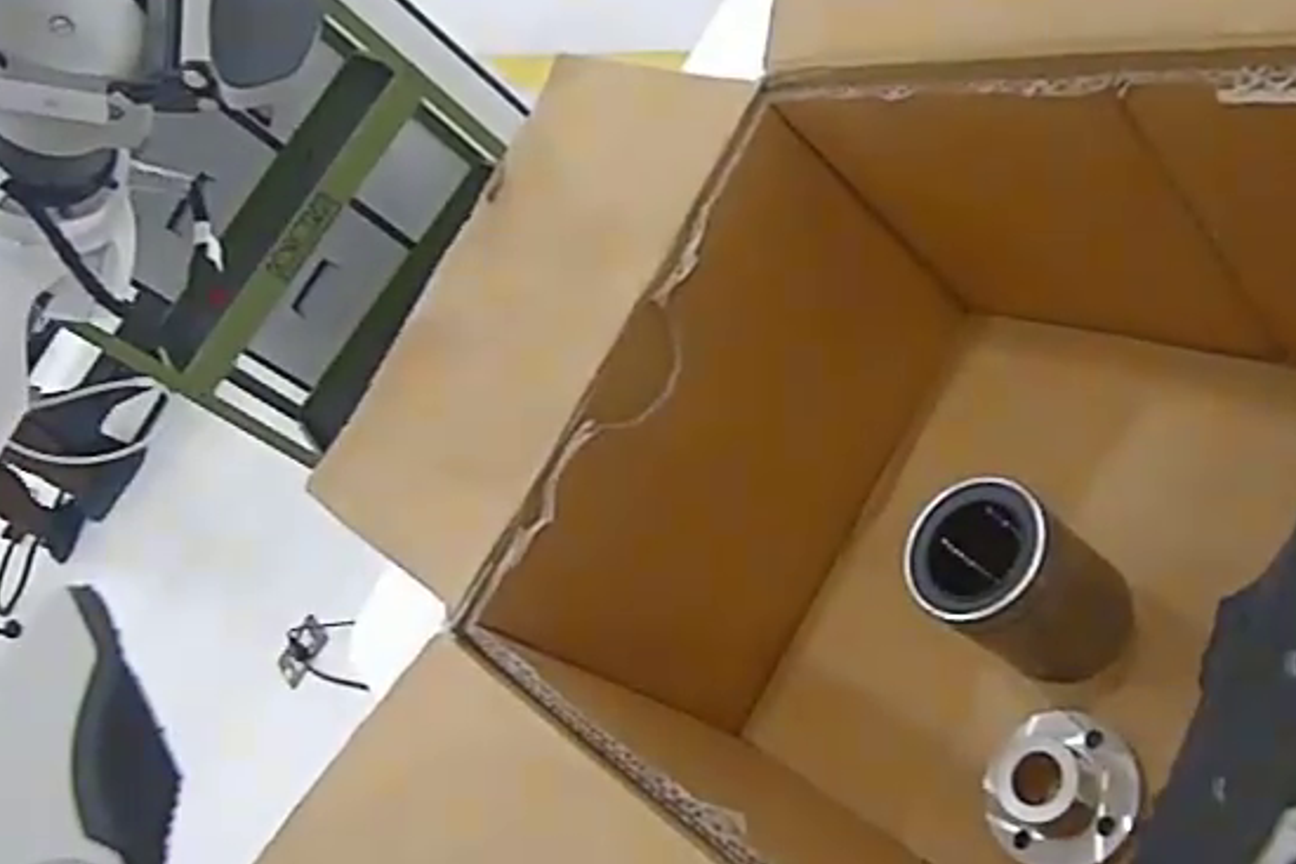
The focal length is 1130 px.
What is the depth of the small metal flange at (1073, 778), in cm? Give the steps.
Actual size: about 5.5 cm
Opposite edges: (1018, 862), (1107, 729)
Size in the image = sqrt((1107 - 1018)^2 + (862 - 729)^2) = 160 px
Distance = focal length * actual size / size in the image = 1130 * 5.5 / 160 = 38.8 cm
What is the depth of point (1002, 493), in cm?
36.8
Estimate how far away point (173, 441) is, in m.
3.148
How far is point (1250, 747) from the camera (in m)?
0.088
